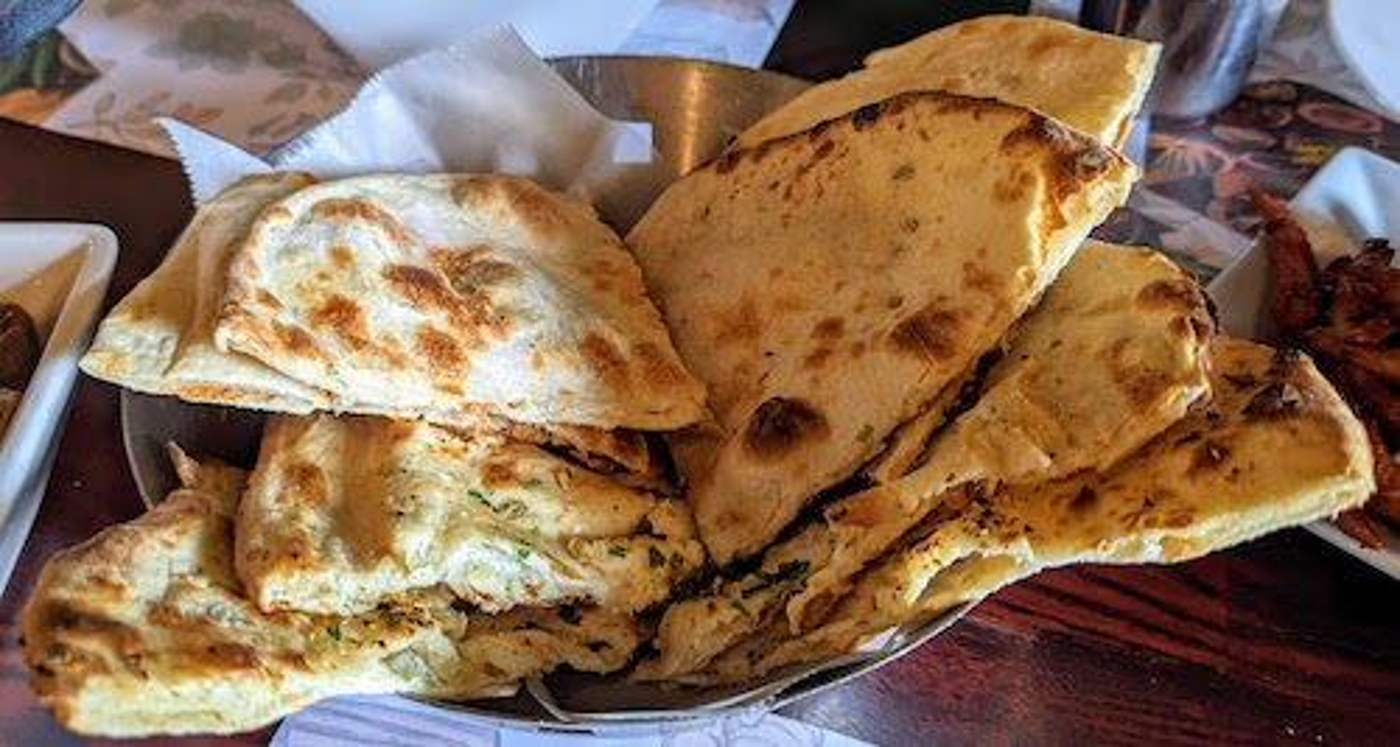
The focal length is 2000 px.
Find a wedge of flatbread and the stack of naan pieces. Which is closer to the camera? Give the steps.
Wedge of flatbread: at (1118, 513), depth ≈ 38.5 cm
Stack of naan pieces: at (763, 376), depth ≈ 44.7 cm
Comparison: 38.5 < 44.7
Closer to the camera: wedge of flatbread
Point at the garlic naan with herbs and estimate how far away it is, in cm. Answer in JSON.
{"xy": [250, 661], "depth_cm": 38.5}
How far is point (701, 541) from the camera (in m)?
0.43
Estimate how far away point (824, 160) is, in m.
0.47
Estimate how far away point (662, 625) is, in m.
0.42
